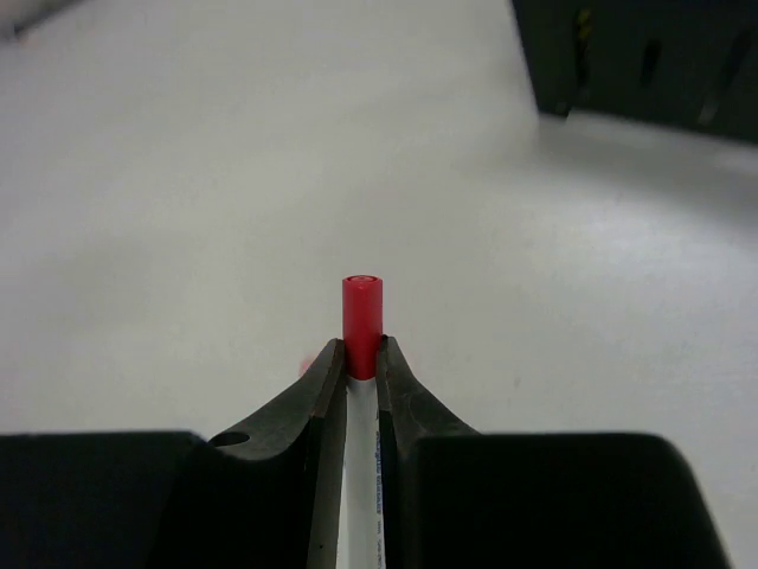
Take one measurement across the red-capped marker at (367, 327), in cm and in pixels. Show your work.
True size ≈ 1.1 cm
Edge pixels: (344, 327), (381, 327)
Size in the image = 381 - 344 = 37 px
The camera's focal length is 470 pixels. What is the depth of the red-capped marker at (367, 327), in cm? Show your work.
Distance from the camera = focal length * true size / size in the image = 470 * 1.1 / 37 = 14.0 cm
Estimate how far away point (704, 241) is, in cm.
26.5
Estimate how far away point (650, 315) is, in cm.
27.2
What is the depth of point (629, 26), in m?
0.189
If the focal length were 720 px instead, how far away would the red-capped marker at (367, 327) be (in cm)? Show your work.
Distance from the camera = focal length * true size / size in the image = 720 * 1.1 / 37 = 21.4 cm
